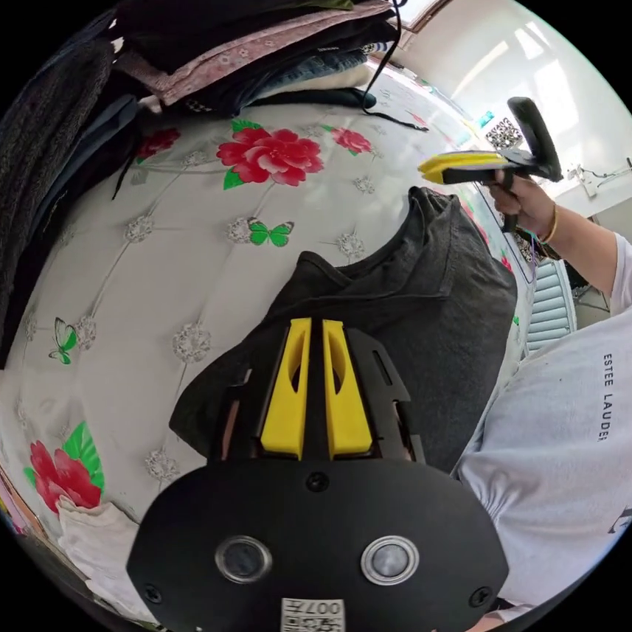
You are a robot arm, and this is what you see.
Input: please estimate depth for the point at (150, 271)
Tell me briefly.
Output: 6.8 in, roughly.
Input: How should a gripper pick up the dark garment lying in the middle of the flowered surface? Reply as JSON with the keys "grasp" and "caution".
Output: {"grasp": "pinch a raised fold or an edge of the fabric", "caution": "lift slowly so the cloth does not snag or drag"}
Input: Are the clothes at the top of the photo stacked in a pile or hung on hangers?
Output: Stacked in a pile
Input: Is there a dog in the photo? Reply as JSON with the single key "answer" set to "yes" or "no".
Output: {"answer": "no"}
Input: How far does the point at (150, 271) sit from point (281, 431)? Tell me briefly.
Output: About 8.3 in apart.
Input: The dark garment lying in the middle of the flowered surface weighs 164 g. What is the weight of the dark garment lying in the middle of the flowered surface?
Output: 164 g
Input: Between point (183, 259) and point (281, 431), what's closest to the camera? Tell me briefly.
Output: Point (281, 431) is closer to the camera.
